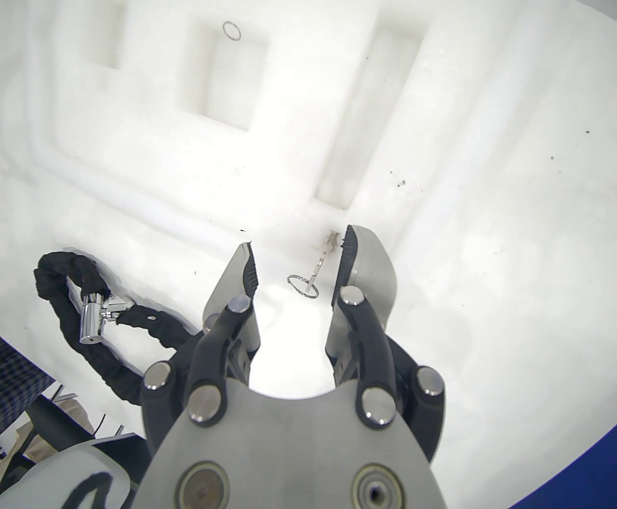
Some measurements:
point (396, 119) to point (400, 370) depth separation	0.064 m
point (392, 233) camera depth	0.160 m
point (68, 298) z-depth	0.274 m
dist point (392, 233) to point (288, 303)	0.104 m
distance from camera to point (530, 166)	0.128 m
